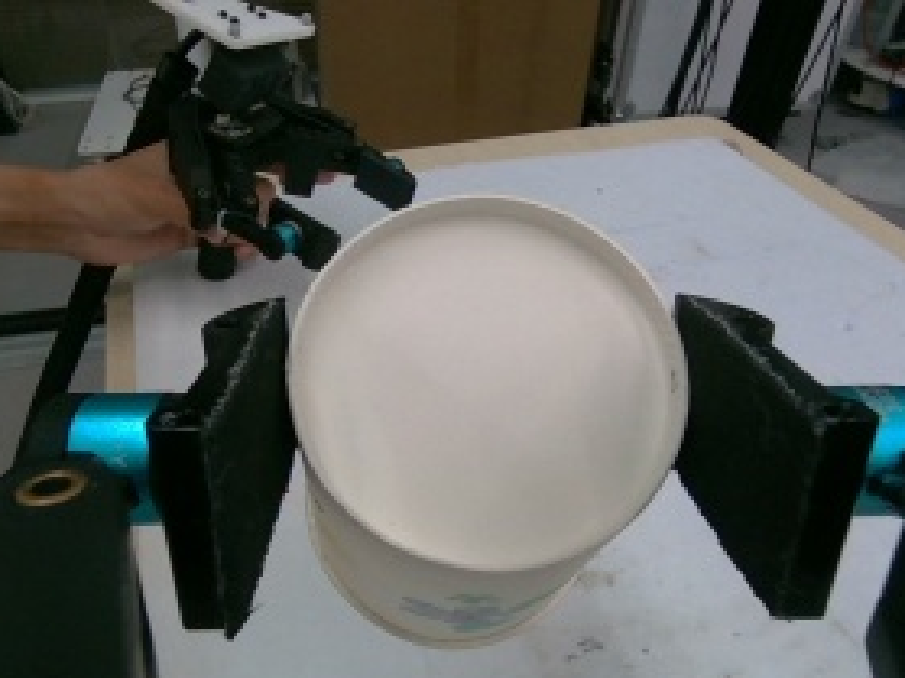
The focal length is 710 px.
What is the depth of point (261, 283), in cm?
45.7
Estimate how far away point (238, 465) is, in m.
0.085
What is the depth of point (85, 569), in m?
0.061
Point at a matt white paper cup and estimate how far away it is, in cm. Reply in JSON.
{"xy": [488, 364], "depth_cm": 10.1}
